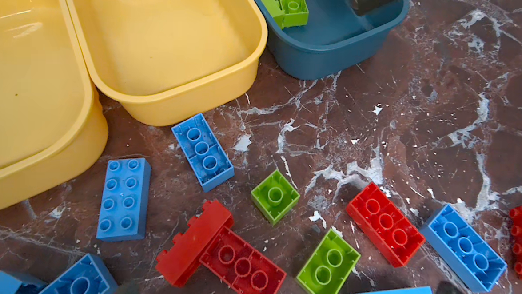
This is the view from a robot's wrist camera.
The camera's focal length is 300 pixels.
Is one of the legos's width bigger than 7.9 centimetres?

No.

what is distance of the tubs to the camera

Roughly 27.3 centimetres.

